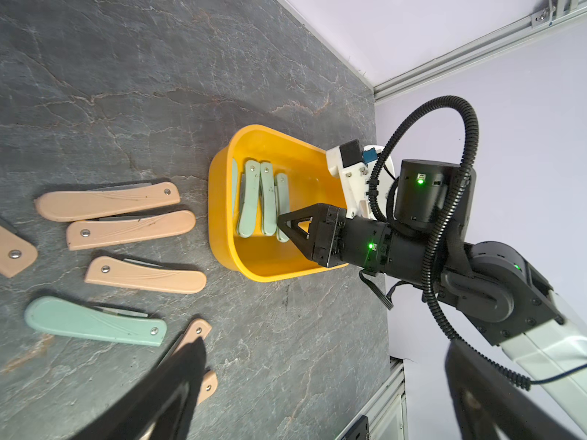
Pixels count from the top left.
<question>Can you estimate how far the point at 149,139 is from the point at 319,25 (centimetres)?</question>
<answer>Approximately 42.4 centimetres.</answer>
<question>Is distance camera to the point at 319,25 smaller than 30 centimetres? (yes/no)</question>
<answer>No.</answer>
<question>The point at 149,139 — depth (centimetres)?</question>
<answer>Approximately 26.5 centimetres.</answer>
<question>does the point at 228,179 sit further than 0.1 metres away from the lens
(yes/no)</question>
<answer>Yes.</answer>
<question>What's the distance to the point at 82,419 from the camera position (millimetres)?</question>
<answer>Approximately 217 millimetres.</answer>
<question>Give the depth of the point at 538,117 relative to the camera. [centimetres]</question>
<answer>Approximately 47.5 centimetres.</answer>
